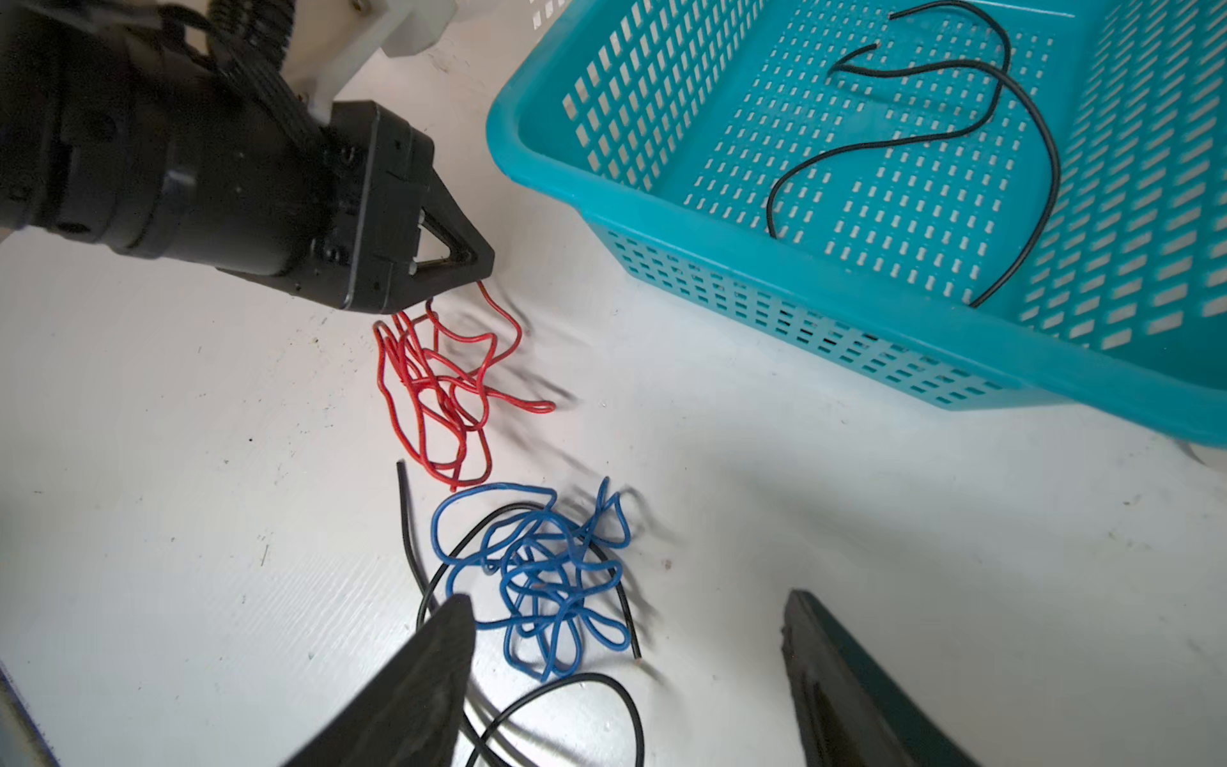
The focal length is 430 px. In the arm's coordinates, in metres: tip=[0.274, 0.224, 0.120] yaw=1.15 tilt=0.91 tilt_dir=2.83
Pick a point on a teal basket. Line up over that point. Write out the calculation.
Teal basket: at (666, 102)
Where the gripper would land: (659, 606)
Offset right in the image ≈ 0.014 m
Offset up in the image ≈ 0.250 m
Image right, in the arm's axes = (cos(yaw), sin(yaw)) = (cos(1.15), sin(1.15)) = (0.408, 0.913)
Image up, in the arm's axes = (-sin(yaw), cos(yaw)) = (-0.913, 0.408)
Move = offset right × image right + offset up × image up = 0.014 × (0.408, 0.913) + 0.250 × (-0.913, 0.408) = (-0.223, 0.115) m
New position = tip + move = (0.274, 0.224) + (-0.223, 0.115) = (0.051, 0.339) m
Length of the move = √((-0.223)² + 0.115²) = 0.251 m
Lined up already (within 0.02 m)? 0.251 ≥ 0.02, so no
